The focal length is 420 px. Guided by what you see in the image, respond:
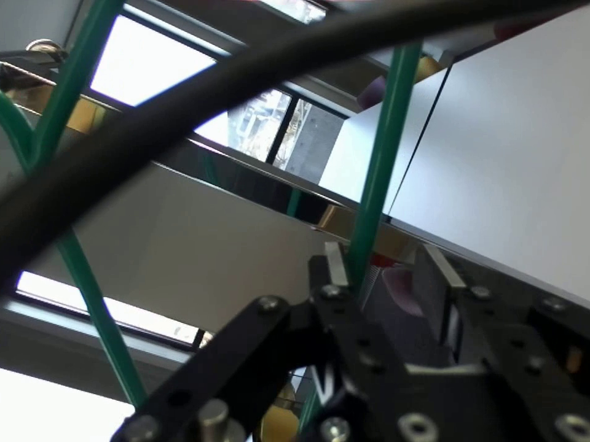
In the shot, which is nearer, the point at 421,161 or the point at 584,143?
the point at 584,143

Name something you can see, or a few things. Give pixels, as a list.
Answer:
- green coat hanger [383,159]

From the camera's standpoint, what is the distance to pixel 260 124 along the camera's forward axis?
3653 mm

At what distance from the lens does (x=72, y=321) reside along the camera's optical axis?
11.444 ft

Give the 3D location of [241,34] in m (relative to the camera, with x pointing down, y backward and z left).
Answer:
(-1.408, -3.176, 0.398)

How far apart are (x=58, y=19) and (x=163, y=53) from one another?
79.3 centimetres

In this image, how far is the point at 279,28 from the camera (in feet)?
10.53

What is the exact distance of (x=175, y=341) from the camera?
12.466ft

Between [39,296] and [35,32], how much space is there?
2139 millimetres

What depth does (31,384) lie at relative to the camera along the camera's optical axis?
11.782 feet

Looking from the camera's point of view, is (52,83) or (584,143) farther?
(584,143)

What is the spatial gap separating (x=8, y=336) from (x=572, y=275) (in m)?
3.77

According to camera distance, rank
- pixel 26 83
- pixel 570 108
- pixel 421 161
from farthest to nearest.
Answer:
pixel 421 161, pixel 570 108, pixel 26 83

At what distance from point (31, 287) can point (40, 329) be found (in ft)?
1.50

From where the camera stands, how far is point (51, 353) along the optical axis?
3.31 m

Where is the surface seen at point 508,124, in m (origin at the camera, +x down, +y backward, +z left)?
(-0.281, -1.221, -0.625)

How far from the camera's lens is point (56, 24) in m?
2.87

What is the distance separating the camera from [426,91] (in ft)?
6.24
